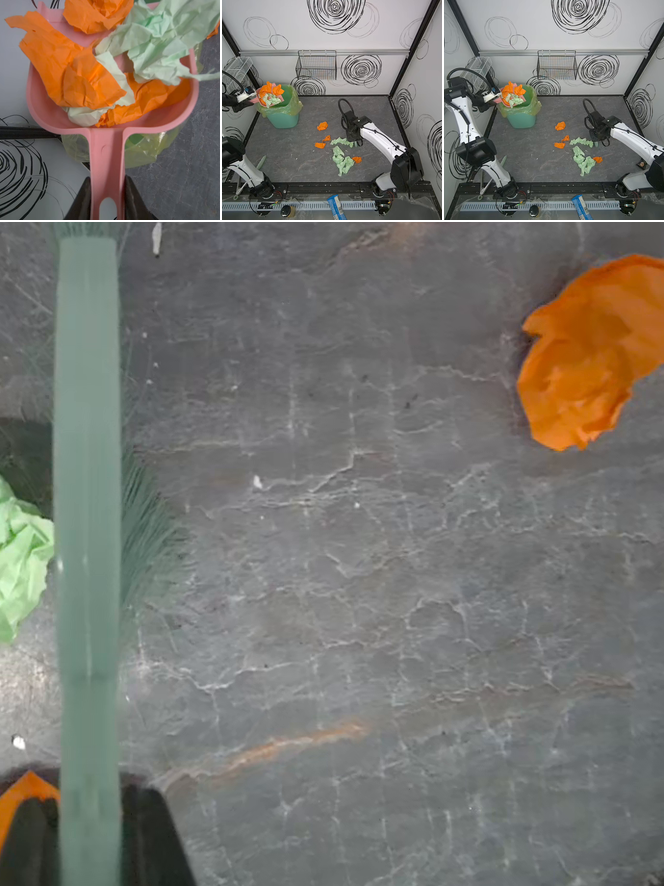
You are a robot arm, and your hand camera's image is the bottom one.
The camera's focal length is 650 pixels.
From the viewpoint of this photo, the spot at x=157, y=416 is 20.1 centimeters away.
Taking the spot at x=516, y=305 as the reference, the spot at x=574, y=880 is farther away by 8.8 centimeters.
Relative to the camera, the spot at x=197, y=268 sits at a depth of 19.4 centimeters.
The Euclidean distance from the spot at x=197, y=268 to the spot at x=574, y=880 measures 28.1 centimeters.
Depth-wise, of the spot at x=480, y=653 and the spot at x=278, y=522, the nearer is the spot at x=278, y=522.
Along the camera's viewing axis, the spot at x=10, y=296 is 16.9 centimeters out.
